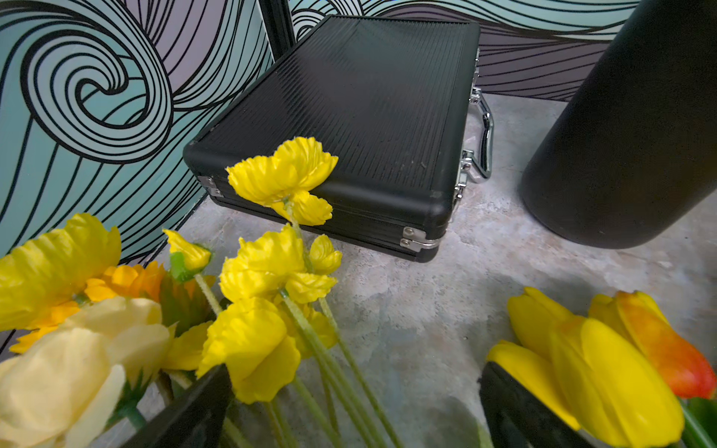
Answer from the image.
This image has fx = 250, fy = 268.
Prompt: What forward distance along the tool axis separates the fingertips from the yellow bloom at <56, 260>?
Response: About 1.3 inches.

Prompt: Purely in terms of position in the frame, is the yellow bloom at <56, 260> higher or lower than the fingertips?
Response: Higher.

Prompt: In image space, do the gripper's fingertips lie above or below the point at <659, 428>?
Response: Above.

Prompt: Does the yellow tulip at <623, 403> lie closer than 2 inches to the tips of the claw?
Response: No.

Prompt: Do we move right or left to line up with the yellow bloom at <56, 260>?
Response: Left.

